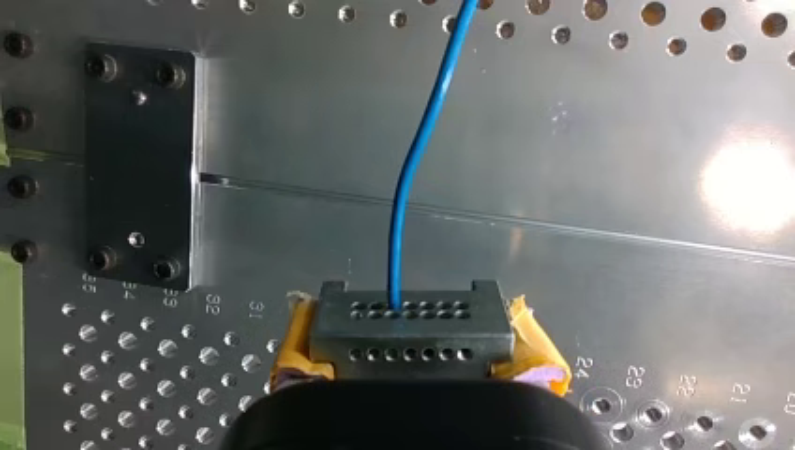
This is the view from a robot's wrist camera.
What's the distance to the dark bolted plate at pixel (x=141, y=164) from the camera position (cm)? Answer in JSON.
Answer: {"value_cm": 23.7}
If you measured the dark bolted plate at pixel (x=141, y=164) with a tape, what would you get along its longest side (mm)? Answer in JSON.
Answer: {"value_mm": 98}
